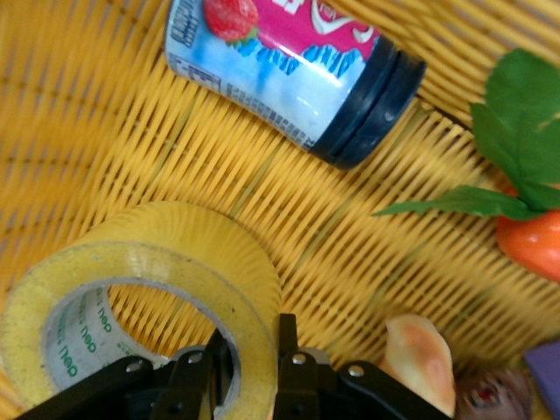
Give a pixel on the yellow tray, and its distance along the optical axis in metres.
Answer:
(105, 123), 0.161 metres

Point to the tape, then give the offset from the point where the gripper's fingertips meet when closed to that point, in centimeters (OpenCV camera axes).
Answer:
[131, 307], offset (-7.8, -0.3, 3.4)

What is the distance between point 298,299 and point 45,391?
0.121 metres

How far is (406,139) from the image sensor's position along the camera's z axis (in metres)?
0.153

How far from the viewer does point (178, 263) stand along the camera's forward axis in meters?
0.118

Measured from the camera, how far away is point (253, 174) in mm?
169

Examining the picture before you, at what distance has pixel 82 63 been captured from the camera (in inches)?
5.28

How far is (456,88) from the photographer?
0.420 ft

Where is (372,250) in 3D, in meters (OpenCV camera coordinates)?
(0.046, 0.020, 0.174)

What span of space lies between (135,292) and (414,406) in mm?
159

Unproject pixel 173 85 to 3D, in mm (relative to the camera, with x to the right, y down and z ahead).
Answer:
(-51, -59, 157)

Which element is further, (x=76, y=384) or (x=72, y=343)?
(x=72, y=343)

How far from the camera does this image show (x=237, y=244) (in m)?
0.152

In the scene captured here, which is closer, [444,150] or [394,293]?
[444,150]

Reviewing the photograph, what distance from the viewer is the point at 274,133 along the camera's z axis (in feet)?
0.528

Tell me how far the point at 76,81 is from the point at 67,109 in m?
0.013

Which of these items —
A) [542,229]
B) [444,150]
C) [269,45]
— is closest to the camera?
[269,45]

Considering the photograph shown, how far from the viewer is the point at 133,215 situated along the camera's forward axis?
0.469 ft

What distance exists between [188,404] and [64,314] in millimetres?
90
